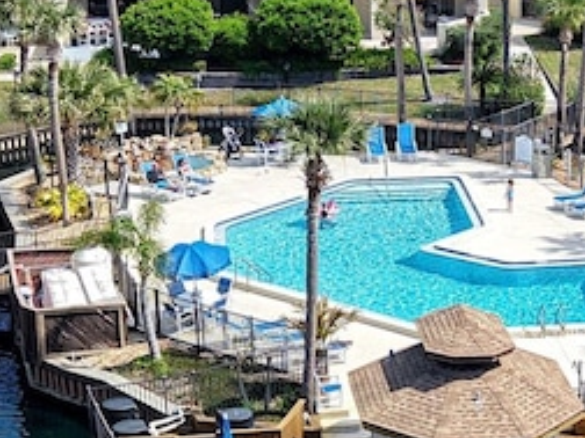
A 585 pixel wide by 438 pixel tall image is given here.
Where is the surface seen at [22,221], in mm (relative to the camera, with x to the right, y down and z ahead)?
(-8056, 76, 58289)

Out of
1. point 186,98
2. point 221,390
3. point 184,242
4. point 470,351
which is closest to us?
point 470,351

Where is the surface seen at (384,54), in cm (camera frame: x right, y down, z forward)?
(360, -649, 7541)

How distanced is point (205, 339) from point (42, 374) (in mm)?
3975

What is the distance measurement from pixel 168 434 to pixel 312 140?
279 inches

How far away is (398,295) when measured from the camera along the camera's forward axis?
50.8 m

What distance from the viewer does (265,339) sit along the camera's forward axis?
46.2 metres

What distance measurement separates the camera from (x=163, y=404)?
43.7 m

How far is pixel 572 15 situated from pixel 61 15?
1607cm

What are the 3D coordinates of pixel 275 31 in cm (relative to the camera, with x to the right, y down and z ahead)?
(-65, -720, 7381)

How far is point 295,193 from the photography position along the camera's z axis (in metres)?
59.7

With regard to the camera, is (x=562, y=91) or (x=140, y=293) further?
(x=562, y=91)

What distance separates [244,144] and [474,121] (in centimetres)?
808

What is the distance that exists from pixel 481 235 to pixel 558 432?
18.2m

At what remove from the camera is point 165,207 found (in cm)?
5831

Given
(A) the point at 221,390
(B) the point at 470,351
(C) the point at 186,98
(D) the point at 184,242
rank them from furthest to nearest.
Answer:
(C) the point at 186,98, (D) the point at 184,242, (A) the point at 221,390, (B) the point at 470,351

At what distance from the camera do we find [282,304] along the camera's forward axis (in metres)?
49.7

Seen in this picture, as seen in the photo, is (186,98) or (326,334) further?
(186,98)

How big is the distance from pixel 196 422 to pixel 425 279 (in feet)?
38.8

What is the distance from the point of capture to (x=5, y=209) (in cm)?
5968

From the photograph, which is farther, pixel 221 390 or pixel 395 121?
pixel 395 121

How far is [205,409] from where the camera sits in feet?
142

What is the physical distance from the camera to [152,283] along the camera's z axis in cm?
4975
